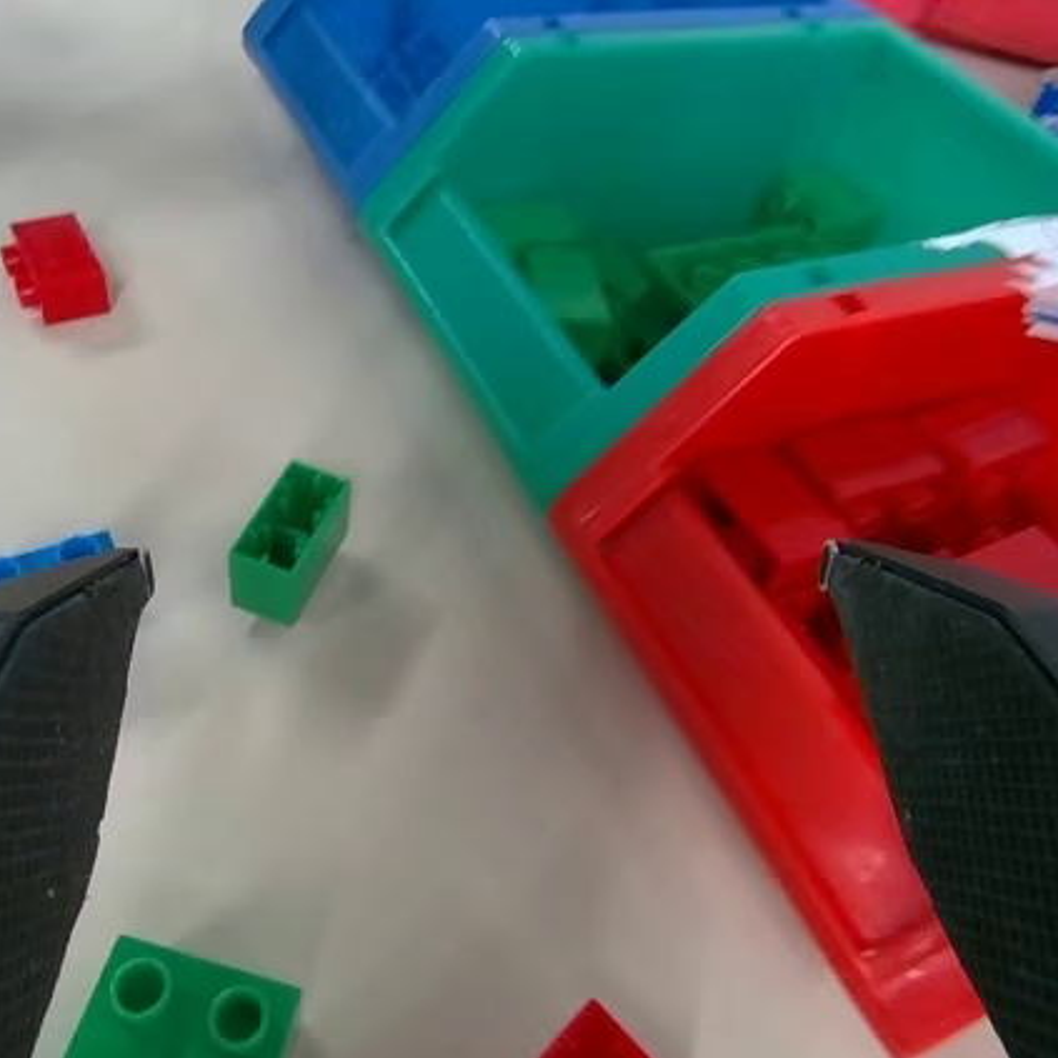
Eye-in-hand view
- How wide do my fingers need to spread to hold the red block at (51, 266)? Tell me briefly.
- To fit around the red block at (51, 266), the fingers should spread 2.6 centimetres.
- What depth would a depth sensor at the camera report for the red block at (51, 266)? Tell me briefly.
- From the lens, the red block at (51, 266) is about 27.7 centimetres away.
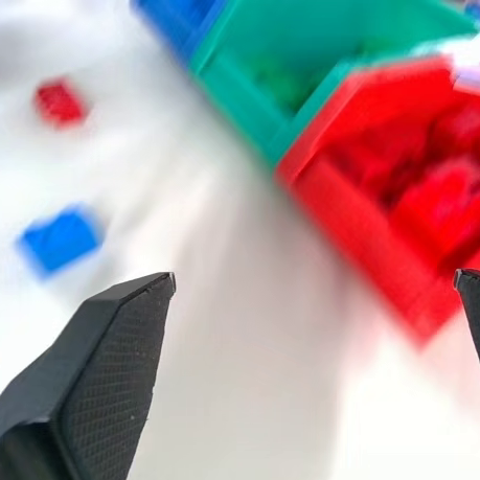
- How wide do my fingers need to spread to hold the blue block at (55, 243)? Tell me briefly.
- To fit around the blue block at (55, 243), the fingers should spread 2.2 centimetres.
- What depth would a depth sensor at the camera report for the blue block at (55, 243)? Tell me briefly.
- From the lens, the blue block at (55, 243) is about 19.7 centimetres away.
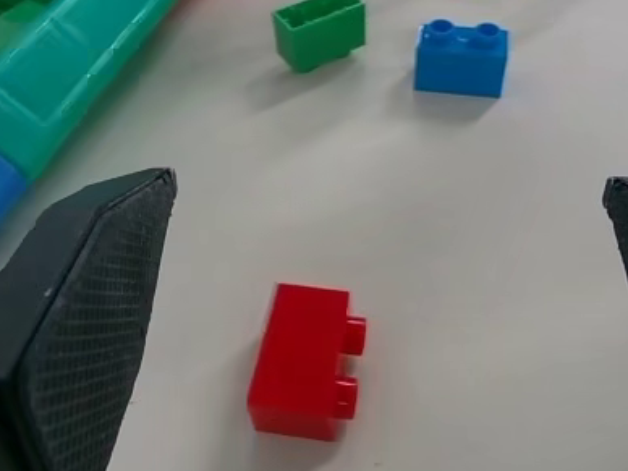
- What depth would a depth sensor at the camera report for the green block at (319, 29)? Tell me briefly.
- From the lens, the green block at (319, 29) is about 24.6 centimetres away.
